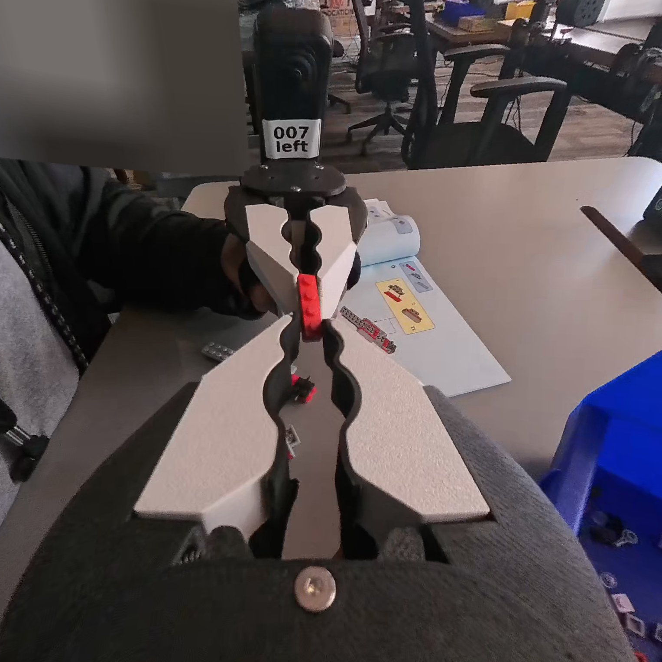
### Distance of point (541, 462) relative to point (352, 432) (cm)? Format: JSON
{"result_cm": 23.8}

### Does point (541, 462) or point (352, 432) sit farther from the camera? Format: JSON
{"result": "point (541, 462)"}

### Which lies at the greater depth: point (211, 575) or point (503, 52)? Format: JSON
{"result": "point (503, 52)"}

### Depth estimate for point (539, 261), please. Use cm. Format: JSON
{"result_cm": 42.2}

